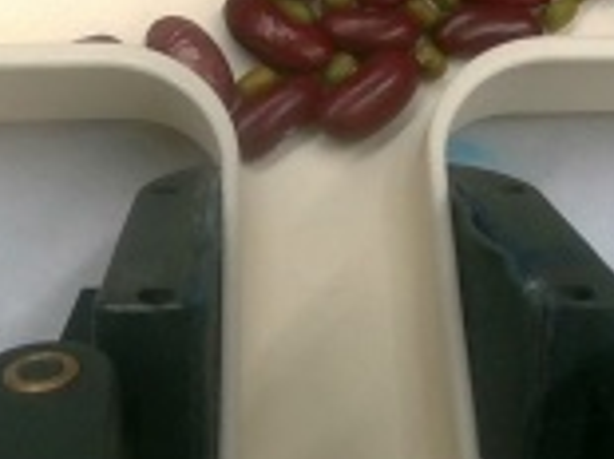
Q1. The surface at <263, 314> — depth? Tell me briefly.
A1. Estimated at 3.9 inches.

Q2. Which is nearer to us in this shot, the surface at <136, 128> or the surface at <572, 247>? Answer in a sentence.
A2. The nearer one is the surface at <572, 247>.

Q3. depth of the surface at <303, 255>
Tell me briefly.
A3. Looks like 4.1 inches.

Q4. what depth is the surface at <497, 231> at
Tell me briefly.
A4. 3.2 inches, roughly.

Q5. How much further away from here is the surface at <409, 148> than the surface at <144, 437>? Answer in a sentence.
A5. It's 1.6 inches farther away.

